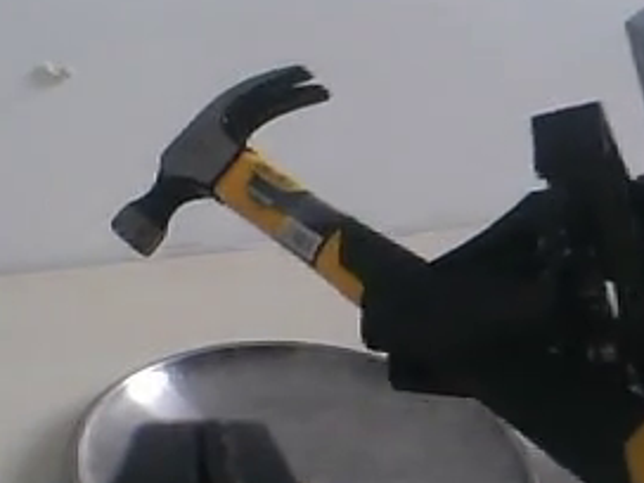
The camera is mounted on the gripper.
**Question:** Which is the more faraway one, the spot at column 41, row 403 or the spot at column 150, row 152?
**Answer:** the spot at column 150, row 152

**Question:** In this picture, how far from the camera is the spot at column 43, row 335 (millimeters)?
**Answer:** 636 millimeters

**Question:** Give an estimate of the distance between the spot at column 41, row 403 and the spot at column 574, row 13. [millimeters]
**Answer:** 444 millimeters

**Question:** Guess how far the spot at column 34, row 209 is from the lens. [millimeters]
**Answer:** 700 millimeters

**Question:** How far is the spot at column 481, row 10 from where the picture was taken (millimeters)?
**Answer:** 764 millimeters

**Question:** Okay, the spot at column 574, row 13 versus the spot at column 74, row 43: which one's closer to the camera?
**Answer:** the spot at column 74, row 43

